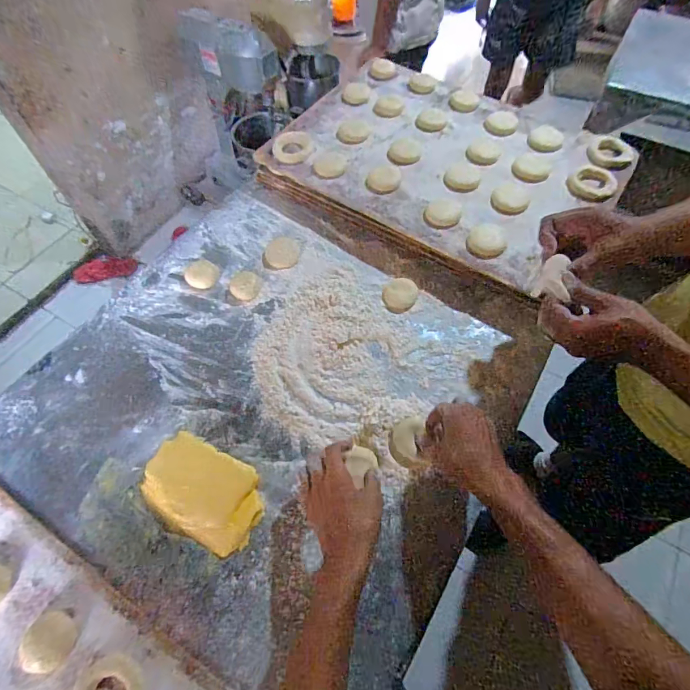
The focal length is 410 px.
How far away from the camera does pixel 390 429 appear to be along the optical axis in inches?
21.61

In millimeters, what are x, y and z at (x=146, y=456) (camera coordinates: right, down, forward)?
(-265, 148, 551)

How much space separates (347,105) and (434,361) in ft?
1.952

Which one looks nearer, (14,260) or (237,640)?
(237,640)

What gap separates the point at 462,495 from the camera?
49.9 centimetres

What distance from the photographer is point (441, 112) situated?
0.864m

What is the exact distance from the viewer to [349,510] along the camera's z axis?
0.429 m

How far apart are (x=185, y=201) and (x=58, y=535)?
1.836m

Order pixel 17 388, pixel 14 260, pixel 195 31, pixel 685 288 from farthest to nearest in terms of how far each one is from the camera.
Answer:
pixel 14 260 → pixel 195 31 → pixel 17 388 → pixel 685 288

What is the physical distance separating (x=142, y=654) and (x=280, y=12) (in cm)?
223.3

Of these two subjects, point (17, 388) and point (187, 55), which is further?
point (187, 55)

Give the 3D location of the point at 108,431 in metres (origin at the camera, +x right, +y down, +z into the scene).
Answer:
(-0.324, 0.118, 0.566)

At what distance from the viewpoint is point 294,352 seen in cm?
62.5

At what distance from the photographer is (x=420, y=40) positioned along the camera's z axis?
1523mm

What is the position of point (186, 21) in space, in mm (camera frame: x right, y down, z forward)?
(-626, -1275, 1629)

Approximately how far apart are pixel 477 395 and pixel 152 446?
45.5 centimetres

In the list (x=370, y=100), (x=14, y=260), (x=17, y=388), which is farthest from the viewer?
(x=14, y=260)

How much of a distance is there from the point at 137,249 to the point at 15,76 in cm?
72.5

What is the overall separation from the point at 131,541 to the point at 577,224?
67.5cm

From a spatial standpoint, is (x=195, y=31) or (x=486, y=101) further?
(x=195, y=31)

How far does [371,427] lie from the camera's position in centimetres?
54.9

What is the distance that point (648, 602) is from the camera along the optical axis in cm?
122.4

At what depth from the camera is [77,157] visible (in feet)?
5.204
